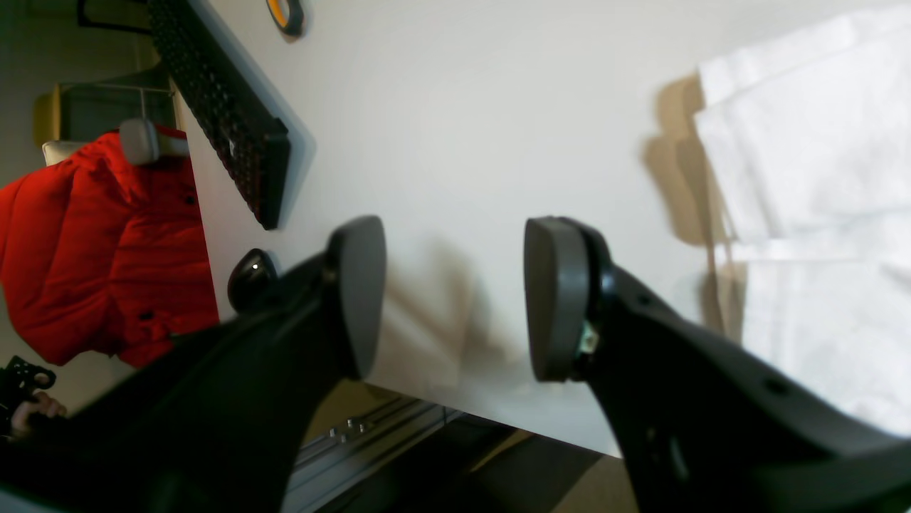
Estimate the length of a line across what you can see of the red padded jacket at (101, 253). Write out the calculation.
True span ≈ 53.6 cm
Opposite edges: (82, 146), (120, 359)
Apparent span = √((120 − 82)² + (359 − 146)²) = 216 px
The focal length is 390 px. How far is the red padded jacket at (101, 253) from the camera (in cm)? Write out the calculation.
Distance from the camera = focal length × true span ÷ apparent span = 390 × 53.6 ÷ 216 = 96.8 cm
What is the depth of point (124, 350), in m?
0.990
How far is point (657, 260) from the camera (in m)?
0.193
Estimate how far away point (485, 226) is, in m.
0.259
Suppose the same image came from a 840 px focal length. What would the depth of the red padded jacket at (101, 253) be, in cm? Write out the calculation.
Distance from the camera = focal length × true span ÷ apparent span = 840 × 53.6 ÷ 216 = 208.4 cm
